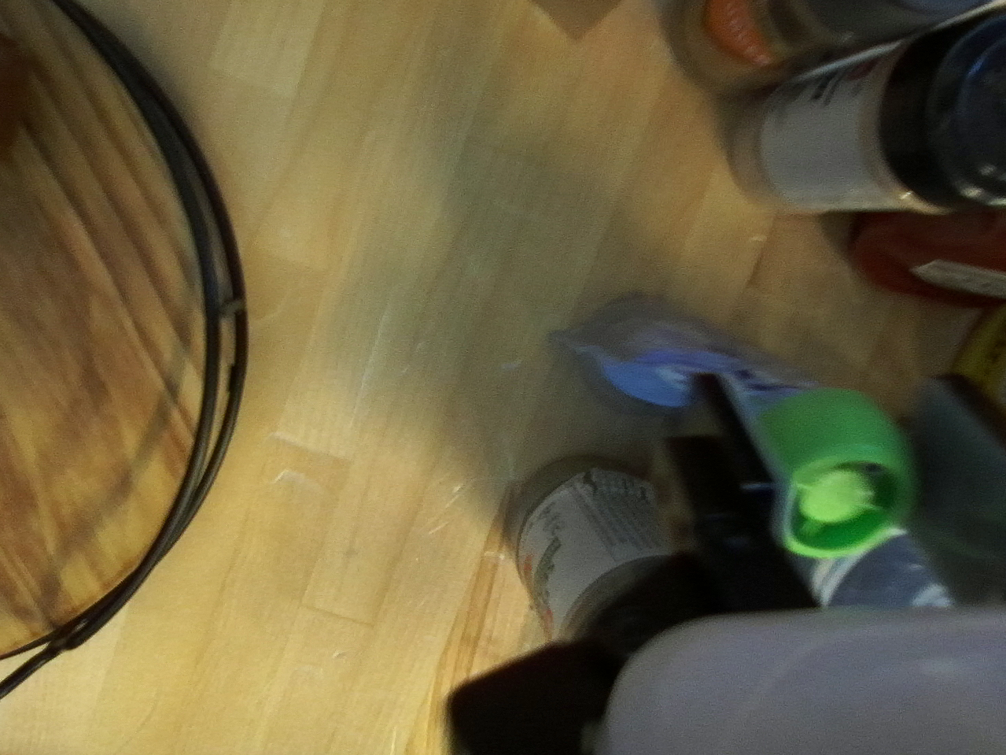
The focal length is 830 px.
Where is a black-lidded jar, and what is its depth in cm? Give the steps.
Location: (938, 125)
Edges: (892, 49), (947, 212)
Apparent span = √((947 − 892)² + (212 − 49)²) = 172 px
Physical span ≈ 4.2 cm
Depth = focal length × physical span ÷ apparent span = 830 × 4.2 ÷ 172 = 20.3 cm
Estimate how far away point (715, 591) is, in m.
0.10
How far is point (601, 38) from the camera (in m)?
0.28
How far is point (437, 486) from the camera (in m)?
0.30
